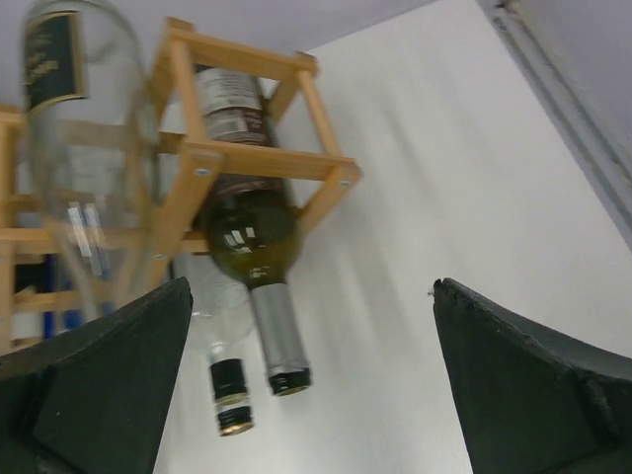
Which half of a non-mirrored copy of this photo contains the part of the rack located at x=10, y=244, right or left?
Left.

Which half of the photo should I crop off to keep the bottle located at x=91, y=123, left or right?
Right.

